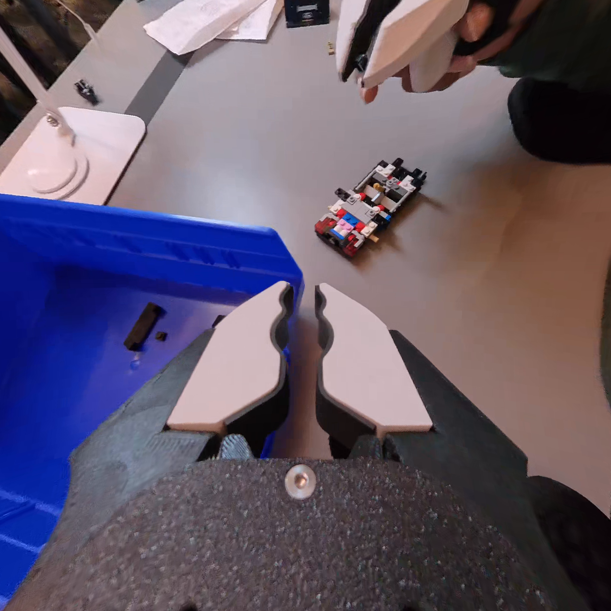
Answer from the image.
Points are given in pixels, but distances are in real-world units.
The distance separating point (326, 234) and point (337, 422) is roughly 0.22 meters.
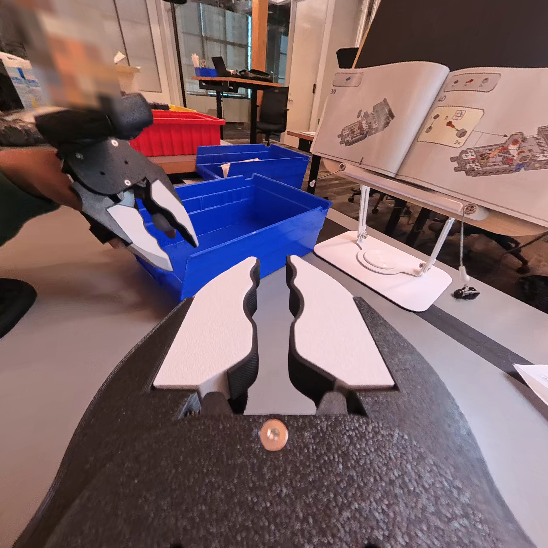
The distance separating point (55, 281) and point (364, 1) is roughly 5.93 meters.
